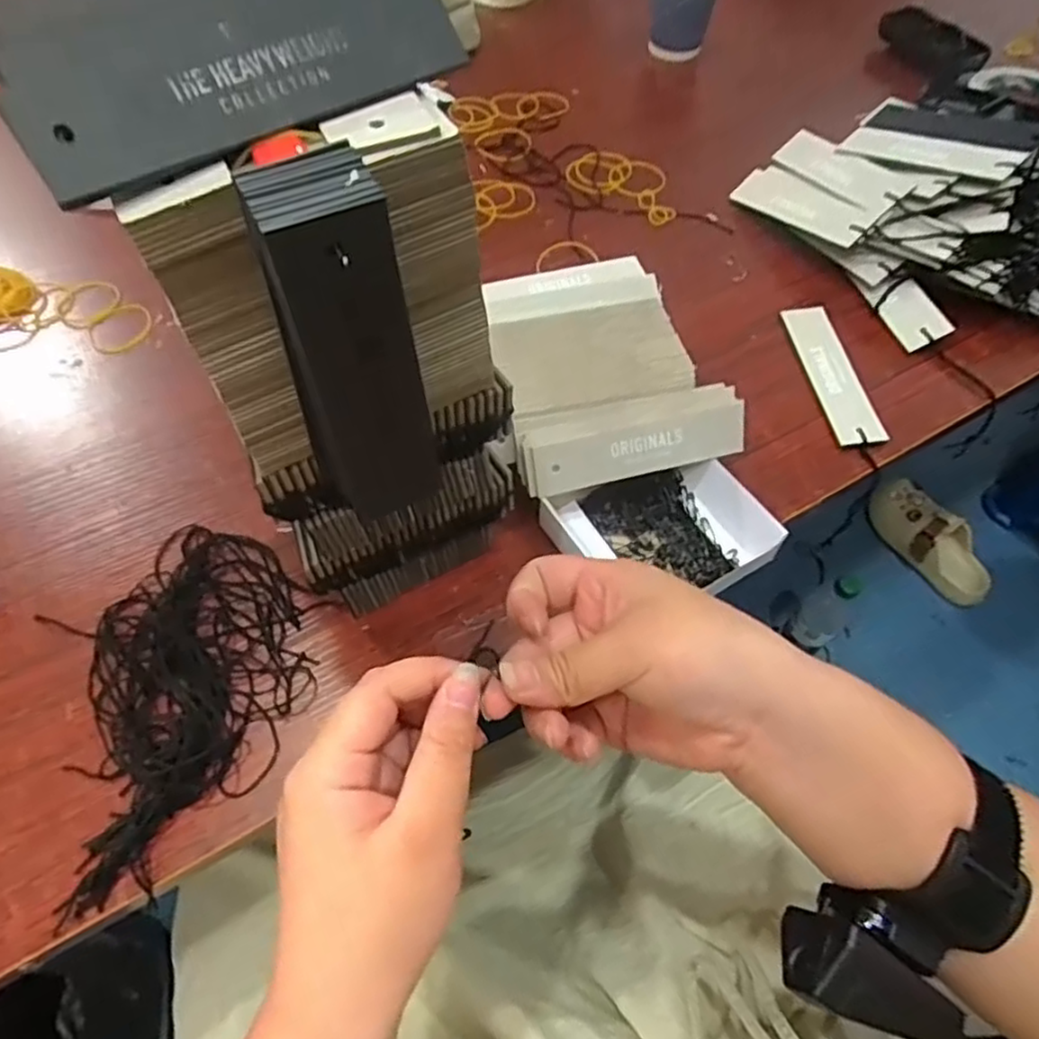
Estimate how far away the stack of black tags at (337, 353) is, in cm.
22.5
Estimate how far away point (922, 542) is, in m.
1.19
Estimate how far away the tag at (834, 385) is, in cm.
49.0
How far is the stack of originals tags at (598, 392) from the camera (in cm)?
43.8
